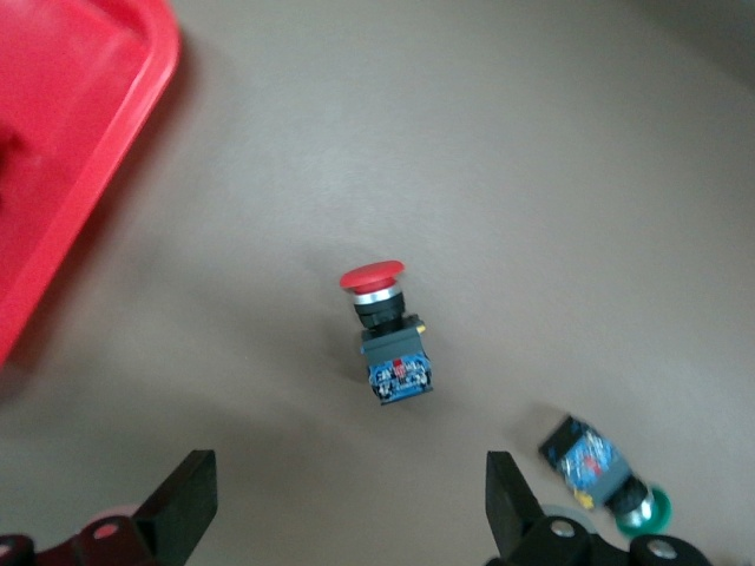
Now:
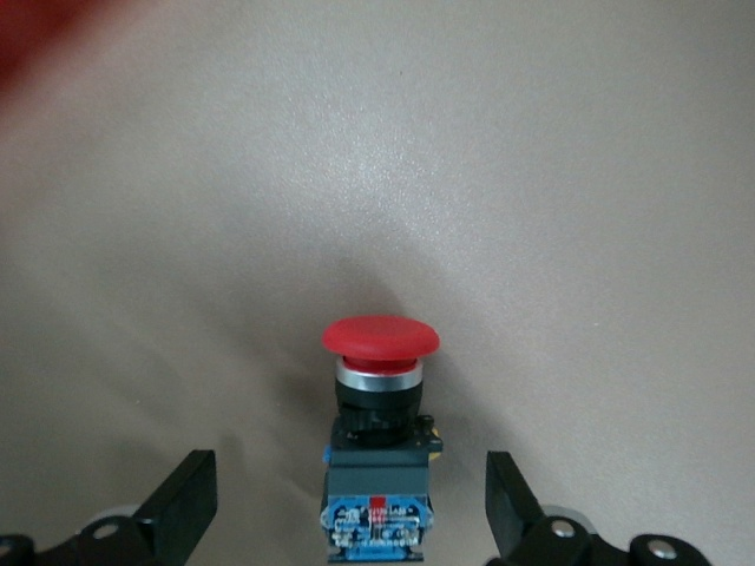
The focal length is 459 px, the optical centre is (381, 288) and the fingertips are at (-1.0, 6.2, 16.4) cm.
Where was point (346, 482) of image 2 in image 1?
[377, 357]
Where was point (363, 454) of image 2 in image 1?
[381, 338]
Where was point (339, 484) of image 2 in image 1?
[373, 358]
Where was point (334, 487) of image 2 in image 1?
[371, 361]
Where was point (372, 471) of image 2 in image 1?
[389, 346]
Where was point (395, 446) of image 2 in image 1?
[398, 330]
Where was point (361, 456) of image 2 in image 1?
[381, 340]
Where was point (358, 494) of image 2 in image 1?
[385, 361]
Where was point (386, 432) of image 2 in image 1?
[390, 323]
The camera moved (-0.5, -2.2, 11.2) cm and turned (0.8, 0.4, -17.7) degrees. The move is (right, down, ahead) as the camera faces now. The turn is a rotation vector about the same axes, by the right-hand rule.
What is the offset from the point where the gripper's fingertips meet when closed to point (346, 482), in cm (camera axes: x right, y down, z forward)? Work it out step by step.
Same point in image 1: (377, 357)
Lens distortion: small
Without the rotation = (377, 357) rotated by (-0.8, -0.4, 17.7) degrees = (352, 358)
Shift in y = 358 - 482 = -124 px
Pixels from centre = 358 - 288 = 70 px
Depth = (focal length × move down - pixels from centre × move ahead) / shift = (459 × (-2.2) - 70 × 11.2) / (-124) = (-1009.8 - 784) / (-124) = -1793.8 / (-124) = 14.5 cm
Right of the camera = (x - centre x) × depth / focal length = (346 - 381) × 14.5 / 459 = -1.1 cm
Down from the camera = (y - centre y) × depth / focal length = (482 - 288) × 14.5 / 459 = 6.1 cm
Offset = (right, down, depth) - fingertips = (-1.1, 6.1, 14.5) - (-1.0, 6.2, 16.4) = (-0.1, -0.1, -1.9) cm
Would closing now pinch that exact spot? yes
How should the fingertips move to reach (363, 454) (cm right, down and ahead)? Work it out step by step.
Same point in image 1: (381, 338)
Lens distortion: small
Without the rotation = (381, 338) rotated by (-0.8, -0.4, 17.7) degrees = (362, 342)
Shift in y = 342 - 454 = -112 px
Pixels from centre = 342 - 288 = 54 px
Depth = (focal length × move down - pixels from centre × move ahead) / shift = (459 × (-2.2) - 54 × 11.2) / (-112) = (-1009.8 - 604.8) / (-112) = -1614.6 / (-112) = 14.4 cm
Right of the camera = (x - centre x) × depth / focal length = (363 - 381) × 14.4 / 459 = -0.6 cm
Down from the camera = (y - centre y) × depth / focal length = (454 - 288) × 14.4 / 459 = 5.2 cm
Offset = (right, down, depth) - fingertips = (-0.6, 5.2, 14.4) - (-1.0, 6.2, 16.4) = (0.4, -1.0, -2.0) cm
Would closing now pinch that exact spot? maybe
